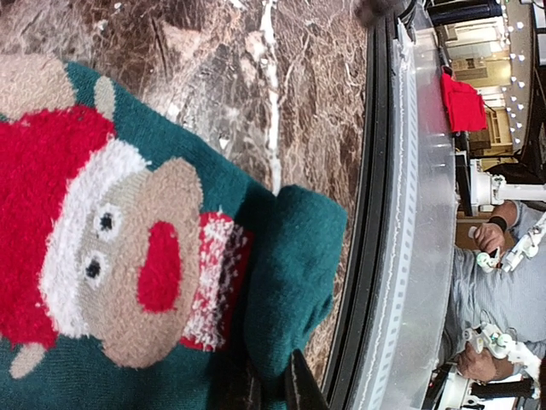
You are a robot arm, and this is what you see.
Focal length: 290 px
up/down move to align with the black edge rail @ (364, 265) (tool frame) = down: 2.1 centimeters
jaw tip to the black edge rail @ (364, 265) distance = 10.5 centimeters
